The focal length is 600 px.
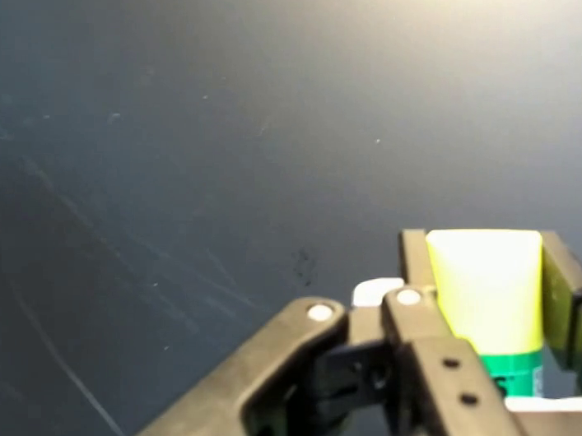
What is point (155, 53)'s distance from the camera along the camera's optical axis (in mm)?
389

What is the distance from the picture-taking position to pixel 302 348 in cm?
10.9

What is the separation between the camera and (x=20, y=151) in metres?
0.41

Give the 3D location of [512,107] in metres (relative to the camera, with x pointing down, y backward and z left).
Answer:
(-0.056, -0.294, -0.112)

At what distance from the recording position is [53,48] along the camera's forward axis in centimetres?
42.2

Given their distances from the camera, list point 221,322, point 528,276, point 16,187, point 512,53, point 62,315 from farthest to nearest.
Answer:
point 16,187 → point 62,315 → point 221,322 → point 512,53 → point 528,276

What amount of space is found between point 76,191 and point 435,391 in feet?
1.10

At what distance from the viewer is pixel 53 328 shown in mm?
368

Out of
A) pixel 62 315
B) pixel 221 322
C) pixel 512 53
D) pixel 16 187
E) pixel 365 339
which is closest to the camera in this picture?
pixel 365 339

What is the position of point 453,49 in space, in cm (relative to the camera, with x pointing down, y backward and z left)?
(-9.0, -31.3, -8.7)

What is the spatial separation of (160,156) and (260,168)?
6.6cm

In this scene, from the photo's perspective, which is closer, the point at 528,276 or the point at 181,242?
the point at 528,276

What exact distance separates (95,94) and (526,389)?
335mm

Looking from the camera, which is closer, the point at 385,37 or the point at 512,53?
the point at 512,53

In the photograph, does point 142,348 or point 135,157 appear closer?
point 142,348

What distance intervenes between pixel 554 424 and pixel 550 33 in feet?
0.85

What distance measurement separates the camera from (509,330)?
0.14 metres

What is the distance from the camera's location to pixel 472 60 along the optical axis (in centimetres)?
30.8

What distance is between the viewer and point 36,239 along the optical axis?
1.275 ft

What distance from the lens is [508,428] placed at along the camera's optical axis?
78 mm

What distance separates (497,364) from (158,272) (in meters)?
0.24

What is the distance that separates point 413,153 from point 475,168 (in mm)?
33

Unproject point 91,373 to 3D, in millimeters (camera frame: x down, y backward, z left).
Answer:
(85, -351, 107)
